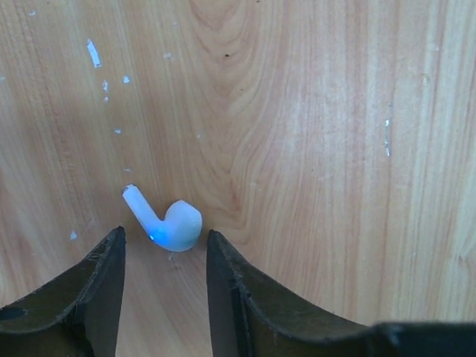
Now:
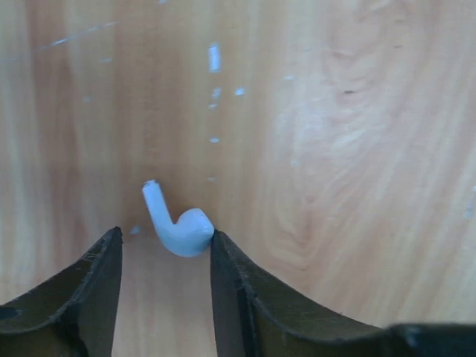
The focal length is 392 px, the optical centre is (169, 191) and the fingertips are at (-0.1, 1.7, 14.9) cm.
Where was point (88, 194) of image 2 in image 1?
[21, 209]
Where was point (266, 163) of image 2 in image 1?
[173, 142]
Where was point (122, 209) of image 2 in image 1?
[56, 219]
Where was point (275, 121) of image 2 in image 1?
[167, 100]
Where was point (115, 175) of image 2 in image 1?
[39, 185]
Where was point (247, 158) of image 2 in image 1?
[153, 142]
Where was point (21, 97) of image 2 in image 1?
out of view
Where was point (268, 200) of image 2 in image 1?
[186, 179]
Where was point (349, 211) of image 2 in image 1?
[268, 172]
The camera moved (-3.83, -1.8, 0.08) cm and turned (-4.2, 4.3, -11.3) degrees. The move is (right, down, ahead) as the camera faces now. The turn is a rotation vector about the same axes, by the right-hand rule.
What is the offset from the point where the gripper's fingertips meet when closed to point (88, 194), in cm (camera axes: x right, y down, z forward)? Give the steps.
Same point in image 1: (21, 209)
Lens distortion: small
Corrected for the turn = (21, 209) rotated by (4.2, -4.3, 11.3) degrees = (-12, 147)
Parallax in x = -12 - 88 = -100 px
Pixels from centre = -12 - 169 = -181 px
Depth = (focal length × move right - pixels from centre × move ahead) / parallax = (392 × (-3.83) - (-181) × 0.08) / (-100) = (-1501.36 - (-14.48)) / (-100) = -1486.88 / (-100) = 14.9 cm
Right of the camera = (x - centre x) × depth / focal length = (88 - 169) × 14.9 / 392 = -3.1 cm
Down from the camera = (y - centre y) × depth / focal length = (194 - 191) × 14.9 / 392 = 0.1 cm
Offset = (right, down, depth) - fingertips = (-3.1, 0.1, 14.9) - (-0.1, 1.7, 14.9) = (-3.0, -1.6, 0.0) cm
Is that point where the fingertips would close? maybe
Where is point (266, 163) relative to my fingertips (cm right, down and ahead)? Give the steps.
Same point in image 1: (173, 142)
Lens distortion: small
Corrected for the turn = (173, 142) rotated by (4.2, -4.3, 11.3) degrees = (156, 111)
Parallax in x = 156 - 266 = -110 px
Pixels from centre = 156 - 169 = -13 px
Depth = (focal length × move right - pixels from centre × move ahead) / parallax = (392 × (-3.83) - (-13) × 0.08) / (-110) = (-1501.36 - (-1.04)) / (-110) = -1500.32 / (-110) = 13.6 cm
Right of the camera = (x - centre x) × depth / focal length = (266 - 169) × 13.6 / 392 = 3.4 cm
Down from the camera = (y - centre y) × depth / focal length = (163 - 191) × 13.6 / 392 = -1.0 cm
Offset = (right, down, depth) - fingertips = (3.4, -1.0, 13.6) - (-0.1, 1.7, 14.9) = (3.5, -2.7, -1.3) cm
Is that point where the fingertips would close? no
